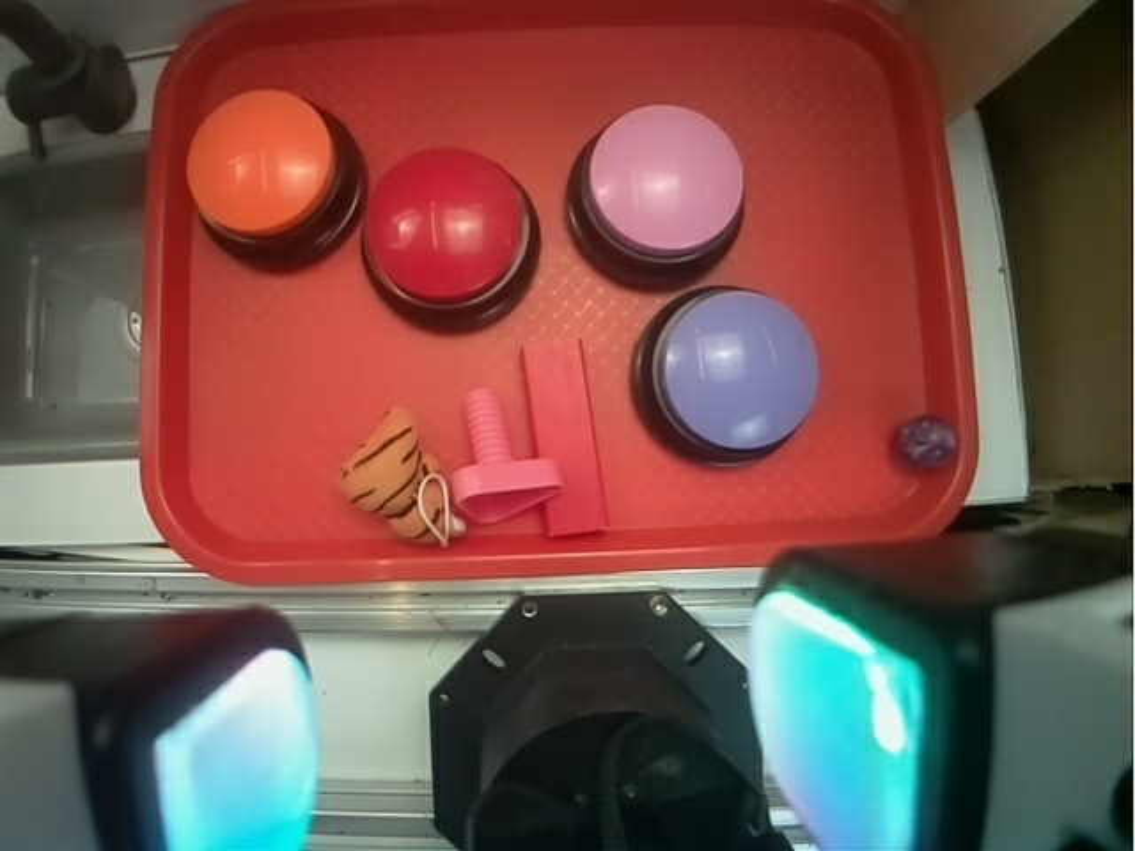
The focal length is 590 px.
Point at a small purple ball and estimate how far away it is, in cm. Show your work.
Position in the image: (921, 442)
Edges: (894, 443), (956, 443)
Apparent span = 956 - 894 = 62 px
True span ≈ 2.8 cm
Depth = focal length * true span / apparent span = 590 * 2.8 / 62 = 26.6 cm
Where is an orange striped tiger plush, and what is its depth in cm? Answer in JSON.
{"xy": [392, 474], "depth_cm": 24.2}
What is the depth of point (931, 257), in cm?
28.4
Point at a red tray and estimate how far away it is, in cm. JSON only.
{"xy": [885, 213], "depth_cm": 29.3}
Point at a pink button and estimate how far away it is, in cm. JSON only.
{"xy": [660, 183], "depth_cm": 25.3}
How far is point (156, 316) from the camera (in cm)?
26.1
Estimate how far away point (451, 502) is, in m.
0.265
